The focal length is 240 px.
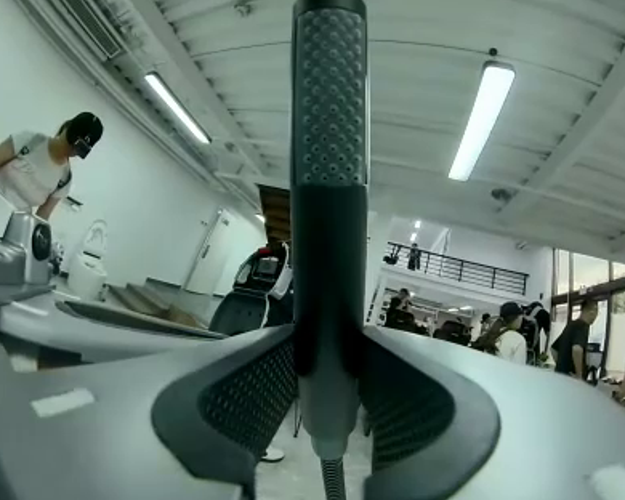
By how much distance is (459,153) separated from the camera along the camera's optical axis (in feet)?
5.133

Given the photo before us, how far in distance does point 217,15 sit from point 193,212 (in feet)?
13.415

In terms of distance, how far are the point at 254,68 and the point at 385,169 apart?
5.998 feet

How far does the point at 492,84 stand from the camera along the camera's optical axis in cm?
93.3

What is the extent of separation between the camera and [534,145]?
56.87 inches

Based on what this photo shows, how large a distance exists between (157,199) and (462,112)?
15.629 ft

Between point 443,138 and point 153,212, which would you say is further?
point 153,212

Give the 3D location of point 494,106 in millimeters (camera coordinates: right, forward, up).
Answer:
(1084, 1057, 833)

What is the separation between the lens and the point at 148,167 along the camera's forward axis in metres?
3.636

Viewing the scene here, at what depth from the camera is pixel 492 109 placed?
42.75 inches

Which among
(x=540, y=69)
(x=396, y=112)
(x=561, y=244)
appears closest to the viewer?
(x=540, y=69)

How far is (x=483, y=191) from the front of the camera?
2.376m

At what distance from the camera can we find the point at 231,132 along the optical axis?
287.3 cm

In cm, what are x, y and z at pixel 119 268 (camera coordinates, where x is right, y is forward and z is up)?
(-340.4, 378.3, -41.6)

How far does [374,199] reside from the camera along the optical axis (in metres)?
3.188

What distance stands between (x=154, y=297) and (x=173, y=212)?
5.433 ft

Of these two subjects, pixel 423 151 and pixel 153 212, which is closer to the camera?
pixel 423 151

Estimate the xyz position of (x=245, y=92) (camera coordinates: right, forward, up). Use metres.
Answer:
(-0.739, 2.212, 1.636)

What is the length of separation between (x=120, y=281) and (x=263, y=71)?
13.864 feet

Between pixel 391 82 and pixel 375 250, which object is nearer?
pixel 391 82

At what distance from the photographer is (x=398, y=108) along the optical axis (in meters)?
1.747

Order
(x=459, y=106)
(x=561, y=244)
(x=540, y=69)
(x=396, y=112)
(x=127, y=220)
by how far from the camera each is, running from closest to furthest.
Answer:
(x=540, y=69) → (x=459, y=106) → (x=396, y=112) → (x=561, y=244) → (x=127, y=220)

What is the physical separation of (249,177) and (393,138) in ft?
8.412
